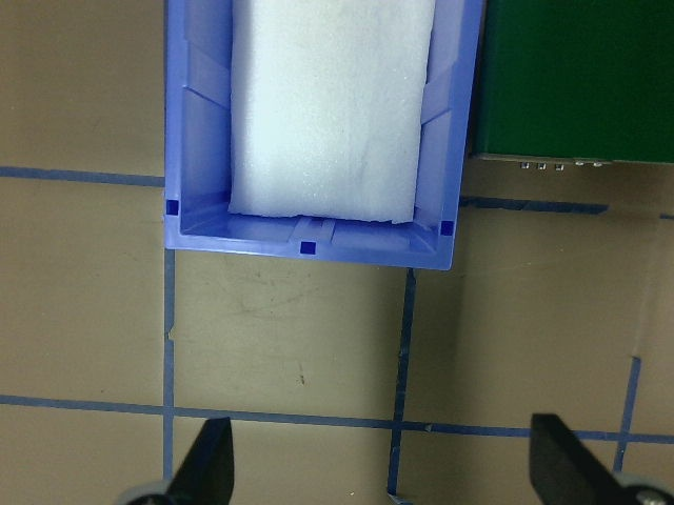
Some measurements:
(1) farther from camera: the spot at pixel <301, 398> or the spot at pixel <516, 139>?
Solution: the spot at pixel <301, 398>
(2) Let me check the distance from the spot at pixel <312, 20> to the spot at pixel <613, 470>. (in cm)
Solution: approx. 54.4 cm
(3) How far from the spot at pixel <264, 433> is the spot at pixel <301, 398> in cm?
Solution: approx. 5.6 cm
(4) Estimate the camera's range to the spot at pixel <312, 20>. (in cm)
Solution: approx. 41.2 cm
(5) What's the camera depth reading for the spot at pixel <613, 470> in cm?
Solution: approx. 52.0 cm
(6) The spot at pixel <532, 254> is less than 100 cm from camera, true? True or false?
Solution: true
